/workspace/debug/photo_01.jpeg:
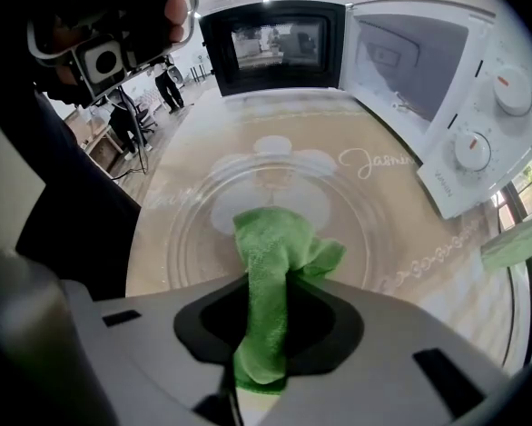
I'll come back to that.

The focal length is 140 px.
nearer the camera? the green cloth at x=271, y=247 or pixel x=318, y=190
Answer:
the green cloth at x=271, y=247
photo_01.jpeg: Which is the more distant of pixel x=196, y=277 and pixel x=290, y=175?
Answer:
pixel x=290, y=175
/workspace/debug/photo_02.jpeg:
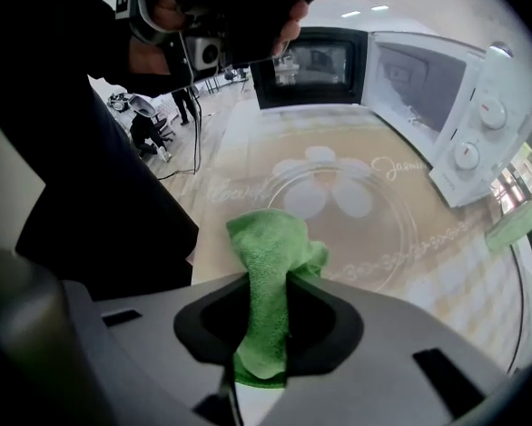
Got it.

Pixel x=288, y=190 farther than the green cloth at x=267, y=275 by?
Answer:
4.5 inches
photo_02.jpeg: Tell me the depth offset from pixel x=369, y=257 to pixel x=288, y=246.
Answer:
-1.3 inches
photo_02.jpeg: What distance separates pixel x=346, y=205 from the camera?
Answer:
7.1 inches
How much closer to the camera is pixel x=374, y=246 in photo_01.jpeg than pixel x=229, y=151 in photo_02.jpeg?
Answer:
7.5 inches
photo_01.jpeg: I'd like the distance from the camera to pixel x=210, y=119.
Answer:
11.1 inches
